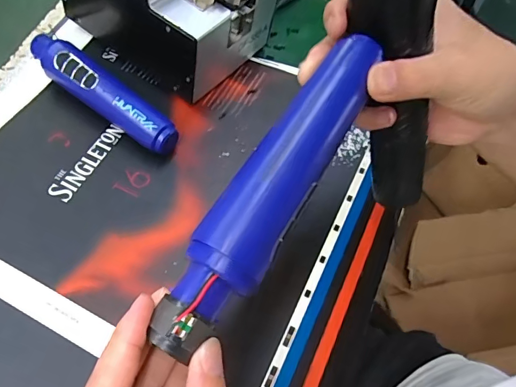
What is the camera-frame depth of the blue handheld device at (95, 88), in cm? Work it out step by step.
Edges: (32, 40), (175, 147)
Actual span across the line of sight ≈ 16.8 cm
Span in the image = √((175 − 32)² + (147 − 40)²) = 179 px
Focal length ≈ 410 px
Depth = focal length × actual span / span in the image = 410 × 16.8 / 179 = 38.5 cm
